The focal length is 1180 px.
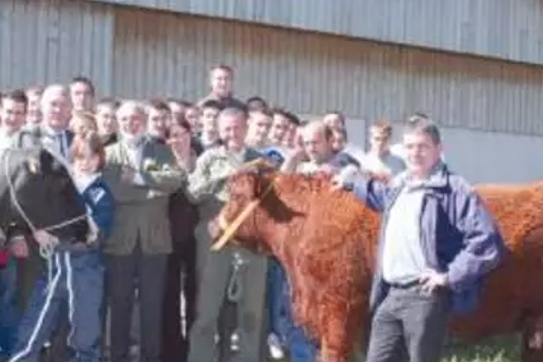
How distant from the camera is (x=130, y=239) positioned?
7.98 meters

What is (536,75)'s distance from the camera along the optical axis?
18.1m

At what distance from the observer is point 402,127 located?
652 inches

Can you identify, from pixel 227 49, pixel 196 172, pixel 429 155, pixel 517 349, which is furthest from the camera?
pixel 227 49

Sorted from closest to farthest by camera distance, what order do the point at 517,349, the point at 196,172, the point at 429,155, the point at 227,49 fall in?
the point at 429,155, the point at 196,172, the point at 517,349, the point at 227,49

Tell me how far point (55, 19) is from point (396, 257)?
750cm

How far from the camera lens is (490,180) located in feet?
57.6

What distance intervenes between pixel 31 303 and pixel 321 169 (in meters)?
2.06

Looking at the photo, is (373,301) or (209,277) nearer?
(373,301)

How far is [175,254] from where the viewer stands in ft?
28.4

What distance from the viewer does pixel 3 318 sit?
801 centimetres

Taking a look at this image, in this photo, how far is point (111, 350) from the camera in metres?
8.27

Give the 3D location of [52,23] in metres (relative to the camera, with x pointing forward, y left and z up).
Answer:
(13.03, 2.43, 1.75)

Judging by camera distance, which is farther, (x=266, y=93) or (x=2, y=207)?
(x=266, y=93)

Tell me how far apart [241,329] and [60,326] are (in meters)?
1.37

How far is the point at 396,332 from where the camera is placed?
21.7ft

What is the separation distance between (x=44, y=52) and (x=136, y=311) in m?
4.95

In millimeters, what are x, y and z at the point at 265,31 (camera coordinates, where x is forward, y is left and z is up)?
(15106, 84, 1897)

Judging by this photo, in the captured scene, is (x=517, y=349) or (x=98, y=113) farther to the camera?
(x=517, y=349)

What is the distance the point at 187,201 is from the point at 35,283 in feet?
4.71

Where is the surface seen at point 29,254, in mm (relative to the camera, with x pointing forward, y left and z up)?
(7829, 1626, -495)

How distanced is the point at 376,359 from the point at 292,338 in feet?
6.36

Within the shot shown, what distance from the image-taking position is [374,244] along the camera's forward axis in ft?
24.0
